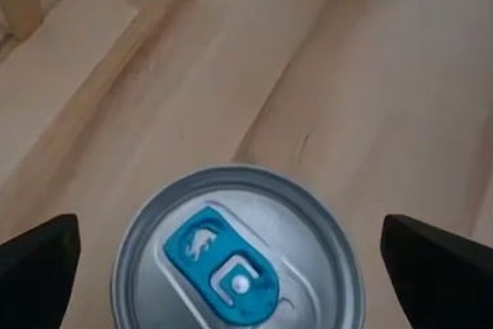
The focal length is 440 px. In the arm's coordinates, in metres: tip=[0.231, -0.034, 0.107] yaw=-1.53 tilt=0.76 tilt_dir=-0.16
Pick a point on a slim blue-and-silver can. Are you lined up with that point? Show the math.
Slim blue-and-silver can: at (236, 281)
Where the gripper would land if it went straight down: (239, 236)
Offset right in the image ≈ -0.005 m
Offset up in the image ≈ -0.013 m
Image right, in the arm's axes = (cos(yaw), sin(yaw)) = (cos(-1.53), sin(-1.53)) = (0.041, -0.999)
Image up, in the arm's axes = (-sin(yaw), cos(yaw)) = (0.999, 0.041)
Move = offset right · image right + offset up · image up = -0.005 · (0.041, -0.999) + (-0.013) · (0.999, 0.041) = (-0.013, 0.004) m
Goal = tip + move = (0.231, -0.034) + (-0.013, 0.004) = (0.218, -0.030) m
Length of the move = √((-0.013)² + 0.004²) = 0.014 m
Lined up (within 0.02 m)? 0.014 < 0.02, so yes
